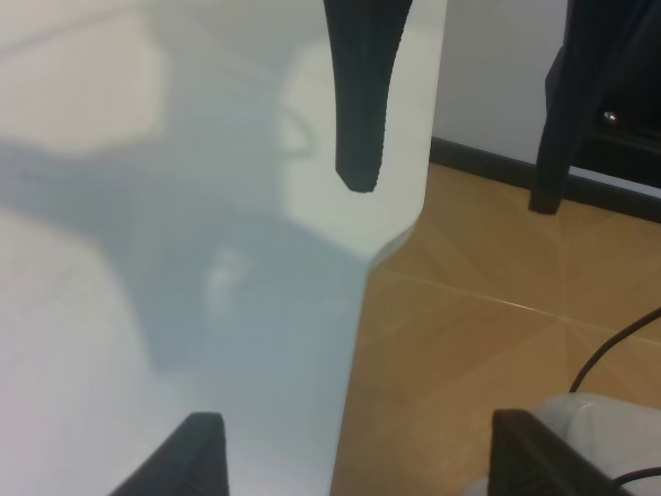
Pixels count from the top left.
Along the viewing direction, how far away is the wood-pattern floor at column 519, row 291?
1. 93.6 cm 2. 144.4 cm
2.
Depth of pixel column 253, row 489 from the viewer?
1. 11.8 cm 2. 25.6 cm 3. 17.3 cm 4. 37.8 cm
2.
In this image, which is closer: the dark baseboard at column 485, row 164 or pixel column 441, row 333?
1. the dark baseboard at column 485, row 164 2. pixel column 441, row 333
2.
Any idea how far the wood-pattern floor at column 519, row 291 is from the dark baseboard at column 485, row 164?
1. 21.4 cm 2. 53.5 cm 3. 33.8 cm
3.
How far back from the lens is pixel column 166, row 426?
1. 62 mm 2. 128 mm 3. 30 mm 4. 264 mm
4.
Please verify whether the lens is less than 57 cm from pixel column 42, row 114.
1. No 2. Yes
2.
